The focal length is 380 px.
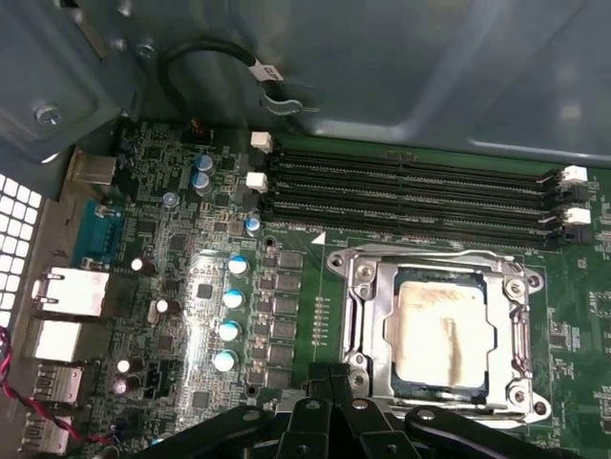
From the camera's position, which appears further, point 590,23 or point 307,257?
point 307,257

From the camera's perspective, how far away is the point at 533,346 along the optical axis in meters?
0.17

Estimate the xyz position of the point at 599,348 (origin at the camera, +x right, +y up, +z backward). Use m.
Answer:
(0.136, -0.053, -0.173)

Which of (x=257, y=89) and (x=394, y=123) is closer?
(x=257, y=89)

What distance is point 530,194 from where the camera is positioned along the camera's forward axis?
0.19m

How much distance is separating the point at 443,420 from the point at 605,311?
13.0 centimetres

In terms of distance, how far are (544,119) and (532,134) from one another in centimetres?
1.3

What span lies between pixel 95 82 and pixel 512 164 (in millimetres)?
187

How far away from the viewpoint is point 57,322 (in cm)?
14.0

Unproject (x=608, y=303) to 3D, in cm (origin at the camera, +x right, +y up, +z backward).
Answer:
(14.5, -3.3, -17.8)

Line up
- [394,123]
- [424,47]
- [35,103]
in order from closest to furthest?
[35,103], [424,47], [394,123]

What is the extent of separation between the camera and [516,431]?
0.16 meters

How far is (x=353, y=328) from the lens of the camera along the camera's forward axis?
167mm

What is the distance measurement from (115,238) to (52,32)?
0.305 feet

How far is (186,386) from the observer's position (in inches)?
6.39

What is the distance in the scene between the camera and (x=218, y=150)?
18.9cm

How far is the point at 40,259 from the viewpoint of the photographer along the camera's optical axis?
142 mm
